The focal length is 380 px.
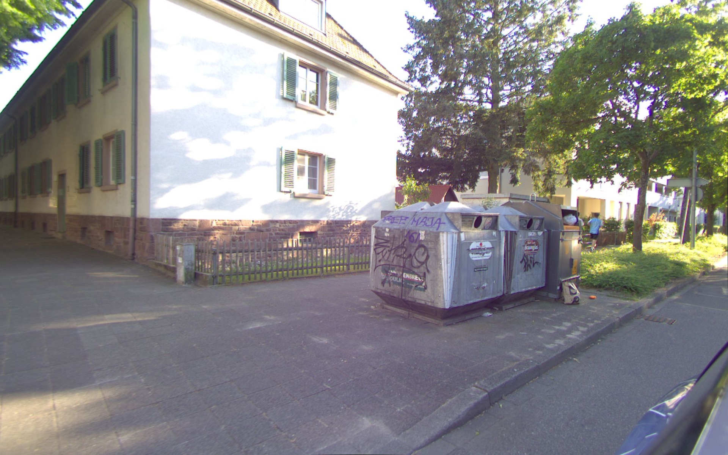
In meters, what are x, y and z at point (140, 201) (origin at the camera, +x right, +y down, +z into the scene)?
(-5.40, -0.51, 9.27)

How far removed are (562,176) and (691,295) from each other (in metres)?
25.4

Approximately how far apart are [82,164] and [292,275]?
9.42 metres

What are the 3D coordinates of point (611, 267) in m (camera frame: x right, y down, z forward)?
(5.79, 0.98, 8.65)

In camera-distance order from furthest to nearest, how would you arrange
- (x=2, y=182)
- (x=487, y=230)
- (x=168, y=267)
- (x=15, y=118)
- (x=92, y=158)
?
(x=2, y=182) > (x=15, y=118) > (x=92, y=158) > (x=168, y=267) > (x=487, y=230)

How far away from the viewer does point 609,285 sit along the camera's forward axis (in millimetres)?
7979

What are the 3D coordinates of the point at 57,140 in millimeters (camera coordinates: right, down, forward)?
(-11857, -3127, 14820)

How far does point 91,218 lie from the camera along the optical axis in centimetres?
1174

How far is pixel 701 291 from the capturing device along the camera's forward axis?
28.7ft

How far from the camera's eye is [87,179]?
1204cm

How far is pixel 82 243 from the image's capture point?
12342mm

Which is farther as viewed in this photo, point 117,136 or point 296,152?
point 296,152

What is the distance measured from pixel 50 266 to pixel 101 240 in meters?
3.38

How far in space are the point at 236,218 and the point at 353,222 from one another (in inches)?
194

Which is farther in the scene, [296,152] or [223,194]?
[296,152]

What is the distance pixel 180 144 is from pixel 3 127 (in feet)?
81.0

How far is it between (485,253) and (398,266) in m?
1.24

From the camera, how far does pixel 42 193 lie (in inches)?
650

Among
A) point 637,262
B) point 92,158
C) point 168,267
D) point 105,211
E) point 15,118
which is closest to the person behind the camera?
point 168,267

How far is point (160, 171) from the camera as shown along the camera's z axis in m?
9.03

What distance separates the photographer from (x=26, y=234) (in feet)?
51.2

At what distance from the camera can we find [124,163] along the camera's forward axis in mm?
9937
